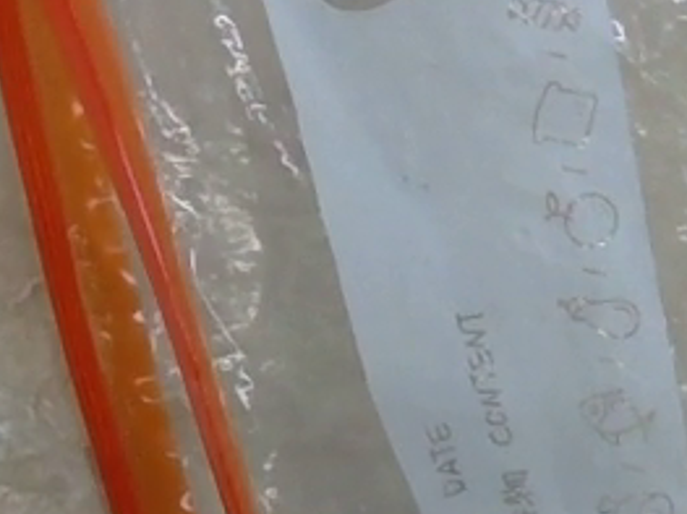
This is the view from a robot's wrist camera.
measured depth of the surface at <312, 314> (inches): 8
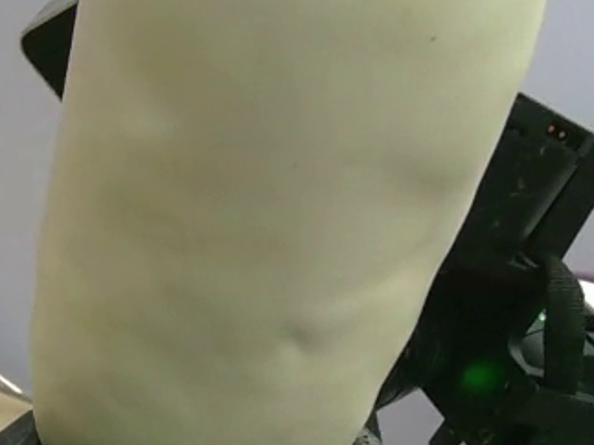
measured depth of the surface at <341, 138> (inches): 3
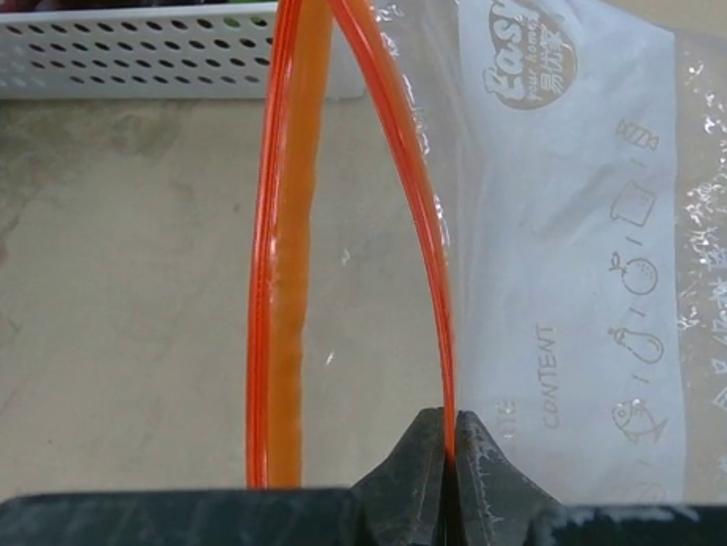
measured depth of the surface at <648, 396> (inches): 10
